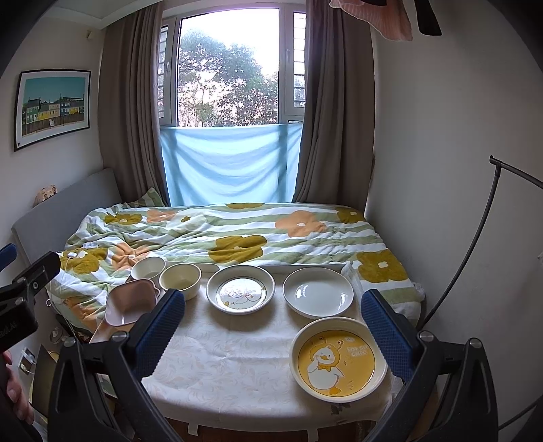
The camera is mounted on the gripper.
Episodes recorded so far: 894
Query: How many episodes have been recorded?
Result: 894 episodes
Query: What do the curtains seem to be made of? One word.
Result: Fabric
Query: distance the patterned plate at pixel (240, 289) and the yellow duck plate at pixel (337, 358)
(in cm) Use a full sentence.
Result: The patterned plate at pixel (240, 289) and the yellow duck plate at pixel (337, 358) are 29.3cm apart.
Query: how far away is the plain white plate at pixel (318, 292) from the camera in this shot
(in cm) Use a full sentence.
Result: The plain white plate at pixel (318, 292) has a depth from the camera of 50.7cm.
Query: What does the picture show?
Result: A robot gripper faces a white table set with bowls and plates, with a bed and a curtained window behind it.
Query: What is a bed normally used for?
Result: It is used for sleeping or resting.
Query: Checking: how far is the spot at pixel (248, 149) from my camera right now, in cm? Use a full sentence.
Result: The spot at pixel (248, 149) sits 151.1cm from the camera.
